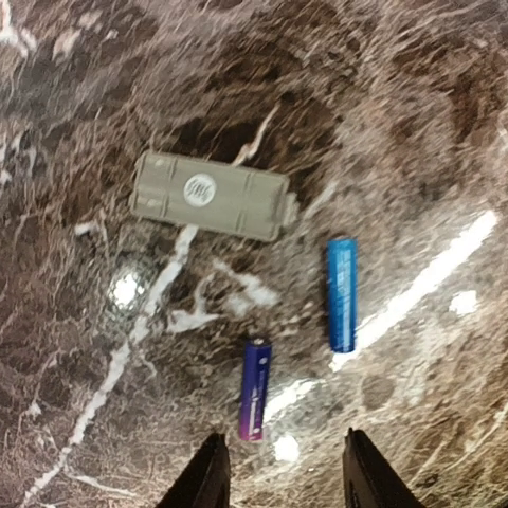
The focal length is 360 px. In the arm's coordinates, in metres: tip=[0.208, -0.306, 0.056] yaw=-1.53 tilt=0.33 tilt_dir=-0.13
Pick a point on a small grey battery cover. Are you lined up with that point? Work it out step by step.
Small grey battery cover: at (235, 200)
Spot straight below the gripper: (280, 380)
Offset right in the picture ≈ -0.015 m
Offset up in the picture ≈ 0.071 m
Picture right, in the arm's axes = (cos(yaw), sin(yaw)) = (cos(-1.53), sin(-1.53)) = (0.041, -0.999)
Picture up, in the arm's axes = (-sin(yaw), cos(yaw)) = (0.999, 0.041)
Move = offset right * picture right + offset up * picture up = -0.015 * (0.041, -0.999) + 0.071 * (0.999, 0.041) = (0.070, 0.018) m
Goal = tip + move = (0.208, -0.306) + (0.070, 0.018) = (0.278, -0.288) m
Distance to move = sqrt(0.070^2 + 0.018^2) = 0.072 m
Lined up (within 0.02 m)? 0.072 >= 0.02, so no
